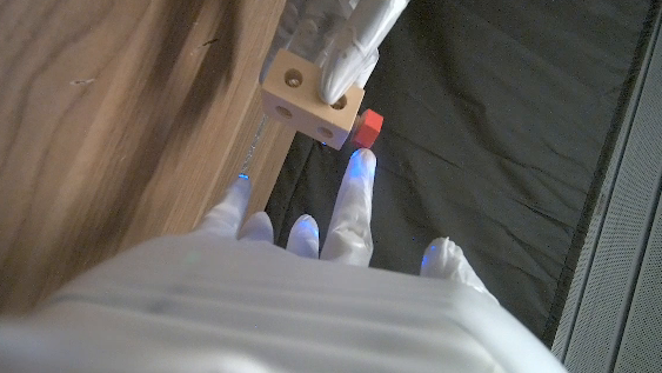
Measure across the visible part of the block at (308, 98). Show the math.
Real size ≈ 5.9 cm
Edge pixels: (267, 77), (353, 122)
Size in pixels = sqrt((353 - 267)^2 + (122 - 77)^2) = 97 px
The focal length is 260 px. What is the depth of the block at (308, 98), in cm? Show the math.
Depth = focal length * real size / size in pixels = 260 * 5.9 / 97 = 15.8 cm
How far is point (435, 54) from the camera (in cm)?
71.7
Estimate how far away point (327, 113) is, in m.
0.163
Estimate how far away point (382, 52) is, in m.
0.709
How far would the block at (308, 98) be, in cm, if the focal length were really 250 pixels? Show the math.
Depth = focal length * real size / size in pixels = 250 * 5.9 / 97 = 15.2 cm
